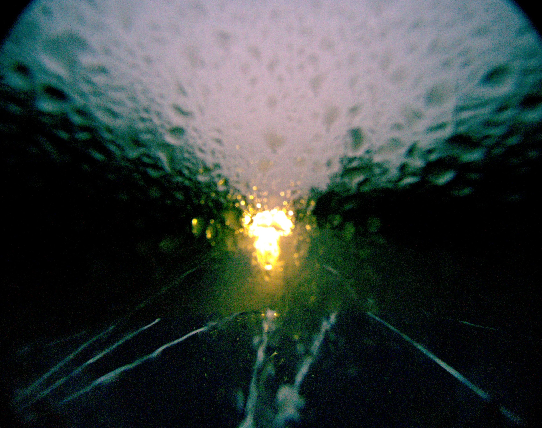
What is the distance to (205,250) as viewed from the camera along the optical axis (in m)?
9.12

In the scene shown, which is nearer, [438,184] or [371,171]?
[438,184]

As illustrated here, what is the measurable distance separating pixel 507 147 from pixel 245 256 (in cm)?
1329

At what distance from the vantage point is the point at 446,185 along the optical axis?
11.7 meters

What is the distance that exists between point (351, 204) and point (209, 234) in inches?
775

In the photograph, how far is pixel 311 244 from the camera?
33.6ft

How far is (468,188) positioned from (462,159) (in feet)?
5.87

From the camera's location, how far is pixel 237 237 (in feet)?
48.2

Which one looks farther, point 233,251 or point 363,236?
point 363,236

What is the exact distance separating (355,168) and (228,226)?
24209 mm

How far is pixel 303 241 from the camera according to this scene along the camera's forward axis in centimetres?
1108

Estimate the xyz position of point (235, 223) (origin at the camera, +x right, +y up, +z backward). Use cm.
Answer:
(-751, -139, -3860)

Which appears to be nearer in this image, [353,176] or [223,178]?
[353,176]

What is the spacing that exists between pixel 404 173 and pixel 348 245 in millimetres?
9471

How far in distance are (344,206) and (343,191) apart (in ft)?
8.33

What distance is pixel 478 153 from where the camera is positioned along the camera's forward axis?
36.5ft

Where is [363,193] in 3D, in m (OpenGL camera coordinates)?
(12.53, 3.11, -26.21)

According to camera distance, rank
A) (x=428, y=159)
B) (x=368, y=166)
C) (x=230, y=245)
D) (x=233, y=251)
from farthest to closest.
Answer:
(x=368, y=166)
(x=428, y=159)
(x=230, y=245)
(x=233, y=251)

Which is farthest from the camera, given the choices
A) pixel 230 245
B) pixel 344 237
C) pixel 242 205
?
pixel 242 205

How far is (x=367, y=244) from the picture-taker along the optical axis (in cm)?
987

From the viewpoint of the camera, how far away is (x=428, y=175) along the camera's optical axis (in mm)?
12285

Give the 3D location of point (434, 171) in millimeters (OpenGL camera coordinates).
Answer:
(10682, 2899, -12500)

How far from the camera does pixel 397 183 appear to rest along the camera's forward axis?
17.1 meters
